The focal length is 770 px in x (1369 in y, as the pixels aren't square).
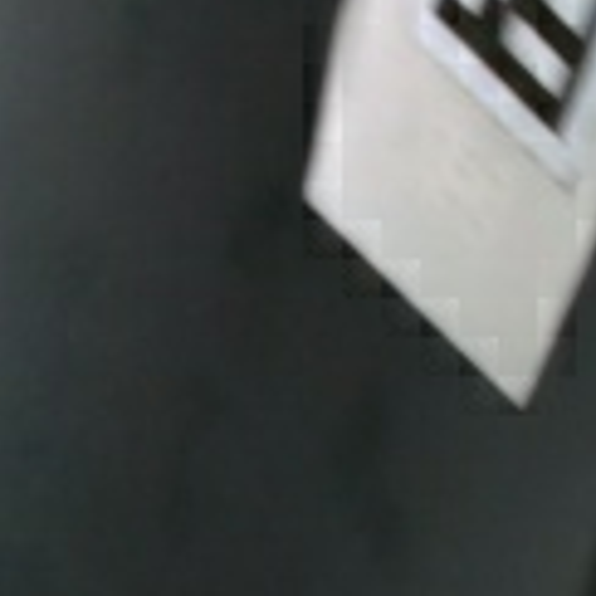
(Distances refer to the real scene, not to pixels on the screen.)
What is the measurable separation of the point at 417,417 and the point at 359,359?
14 mm

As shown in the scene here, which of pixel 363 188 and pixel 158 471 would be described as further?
pixel 158 471

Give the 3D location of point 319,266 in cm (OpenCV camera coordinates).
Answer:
(0.4, -0.3, 14.7)

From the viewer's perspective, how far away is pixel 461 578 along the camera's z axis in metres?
0.158

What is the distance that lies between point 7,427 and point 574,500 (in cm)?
11.5

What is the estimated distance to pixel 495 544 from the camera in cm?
15.6

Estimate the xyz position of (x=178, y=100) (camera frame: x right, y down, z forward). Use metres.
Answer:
(-0.022, -0.020, 0.142)

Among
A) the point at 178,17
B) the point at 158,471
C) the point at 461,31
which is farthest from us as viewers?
the point at 158,471

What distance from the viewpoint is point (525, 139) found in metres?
0.103

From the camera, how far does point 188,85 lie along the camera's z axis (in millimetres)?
141

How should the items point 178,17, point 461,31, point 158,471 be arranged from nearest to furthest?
point 461,31, point 178,17, point 158,471

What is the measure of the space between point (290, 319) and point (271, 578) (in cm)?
3.4

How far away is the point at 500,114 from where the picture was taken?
0.336 feet

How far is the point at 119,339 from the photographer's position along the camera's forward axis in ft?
0.503

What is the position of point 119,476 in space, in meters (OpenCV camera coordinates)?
(-0.037, 0.021, 0.160)

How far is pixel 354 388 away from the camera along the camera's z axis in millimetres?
151

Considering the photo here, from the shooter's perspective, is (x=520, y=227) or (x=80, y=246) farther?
(x=80, y=246)

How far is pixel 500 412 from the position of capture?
150mm

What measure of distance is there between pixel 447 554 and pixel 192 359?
57 mm

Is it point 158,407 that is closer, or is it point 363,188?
point 363,188

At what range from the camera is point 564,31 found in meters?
0.100

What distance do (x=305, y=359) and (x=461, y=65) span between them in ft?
0.192
